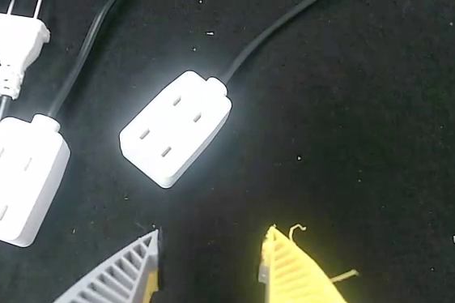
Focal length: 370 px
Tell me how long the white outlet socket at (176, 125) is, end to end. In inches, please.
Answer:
2.2 in
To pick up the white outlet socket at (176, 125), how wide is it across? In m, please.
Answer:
0.031 m
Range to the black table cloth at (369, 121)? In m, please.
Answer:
0.193 m
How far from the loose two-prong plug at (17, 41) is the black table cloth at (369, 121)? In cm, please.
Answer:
17.9 cm
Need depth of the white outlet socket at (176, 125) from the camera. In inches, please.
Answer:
6.3 in
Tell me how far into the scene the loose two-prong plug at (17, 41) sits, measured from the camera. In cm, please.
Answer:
17.5 cm
